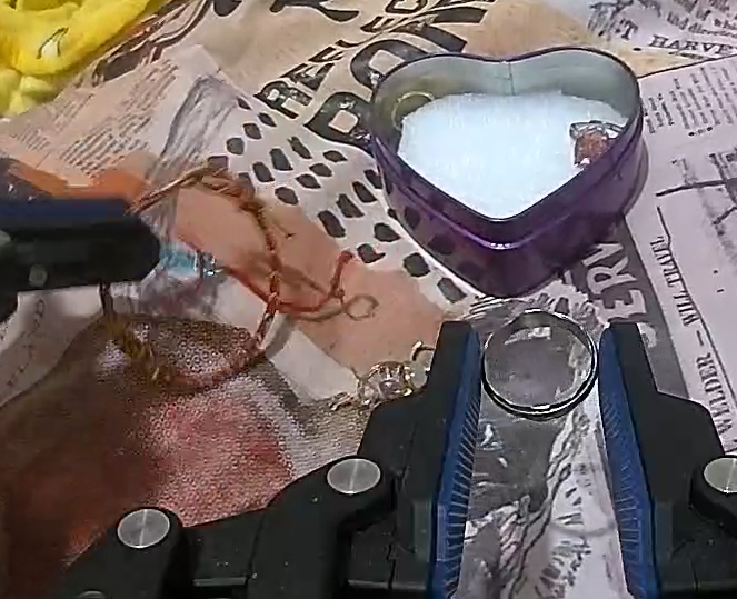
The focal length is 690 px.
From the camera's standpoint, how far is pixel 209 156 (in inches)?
10.09

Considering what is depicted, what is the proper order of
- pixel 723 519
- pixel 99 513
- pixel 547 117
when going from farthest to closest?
1. pixel 547 117
2. pixel 99 513
3. pixel 723 519

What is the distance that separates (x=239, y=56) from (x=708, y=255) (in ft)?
0.713

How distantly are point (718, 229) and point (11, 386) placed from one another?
24.6 cm

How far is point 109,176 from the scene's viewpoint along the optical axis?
0.807 feet

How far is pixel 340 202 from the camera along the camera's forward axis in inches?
10.08

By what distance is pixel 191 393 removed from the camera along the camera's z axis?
7.80 inches

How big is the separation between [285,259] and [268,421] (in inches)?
2.35

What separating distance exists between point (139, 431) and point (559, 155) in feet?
0.536

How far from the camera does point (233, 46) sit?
300 mm

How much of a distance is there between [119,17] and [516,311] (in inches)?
19.10

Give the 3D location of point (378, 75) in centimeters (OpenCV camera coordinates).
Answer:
(0.3, -9.7, 28.8)

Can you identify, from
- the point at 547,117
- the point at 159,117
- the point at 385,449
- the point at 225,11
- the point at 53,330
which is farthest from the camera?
the point at 225,11

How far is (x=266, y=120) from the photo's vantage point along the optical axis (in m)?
0.275

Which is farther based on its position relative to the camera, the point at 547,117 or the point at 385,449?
the point at 547,117

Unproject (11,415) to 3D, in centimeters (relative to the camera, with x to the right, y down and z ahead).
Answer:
(-11.9, 4.2, 20.3)

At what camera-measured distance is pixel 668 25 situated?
0.933 feet

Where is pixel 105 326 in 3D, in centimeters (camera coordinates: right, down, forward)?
(-8.4, 1.1, 20.9)

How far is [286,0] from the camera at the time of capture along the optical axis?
13.08 inches

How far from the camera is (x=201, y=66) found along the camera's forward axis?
0.283 metres

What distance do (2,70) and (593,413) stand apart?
2.020ft

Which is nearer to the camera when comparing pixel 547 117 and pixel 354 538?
pixel 354 538

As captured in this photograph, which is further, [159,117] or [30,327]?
[159,117]
